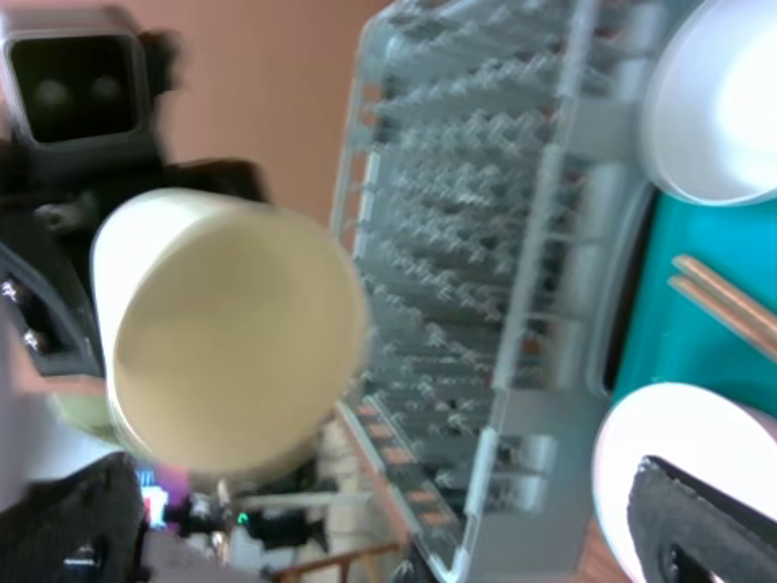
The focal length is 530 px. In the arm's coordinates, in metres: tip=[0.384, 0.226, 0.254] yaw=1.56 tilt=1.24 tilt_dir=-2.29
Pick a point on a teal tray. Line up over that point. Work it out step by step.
Teal tray: at (766, 243)
Where the gripper would land: right of the picture
Gap right in the picture ≈ -0.073 m
Gap up in the picture ≈ 0.105 m
Picture right, in the arm's axes = (cos(yaw), sin(yaw)) = (cos(1.56), sin(1.56)) = (0.011, 1.000)
Picture up, in the arm's axes = (-sin(yaw), cos(yaw)) = (-1.000, 0.011)
Move = gap right × picture right + gap up × picture up = -0.073 × (0.011, 1.000) + 0.105 × (-1.000, 0.011) = (-0.106, -0.072) m
Goal = tip + move = (0.384, 0.226) + (-0.106, -0.072) = (0.278, 0.154) m
Distance to move = √((-0.106)² + (-0.072)²) = 0.128 m
Already lined up (within 0.02 m)? 0.128 ≥ 0.02, so no
